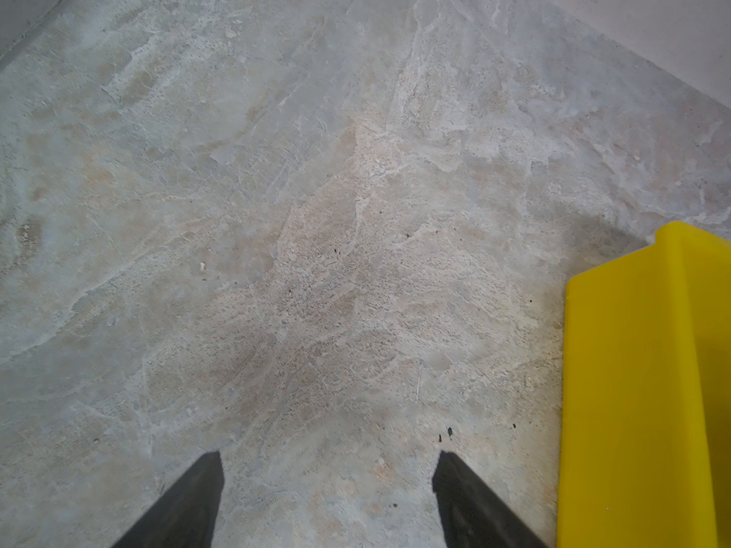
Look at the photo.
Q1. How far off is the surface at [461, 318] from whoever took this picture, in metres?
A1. ~0.220 metres.

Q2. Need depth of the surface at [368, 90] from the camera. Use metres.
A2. ~0.259 metres.

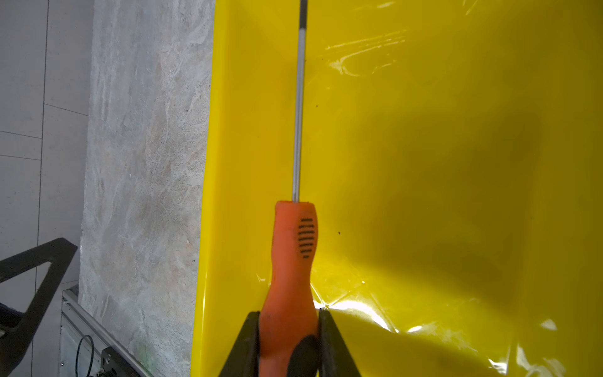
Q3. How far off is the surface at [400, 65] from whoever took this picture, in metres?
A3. ~0.141 metres.

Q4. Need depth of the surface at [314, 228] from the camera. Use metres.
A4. ~0.084 metres.

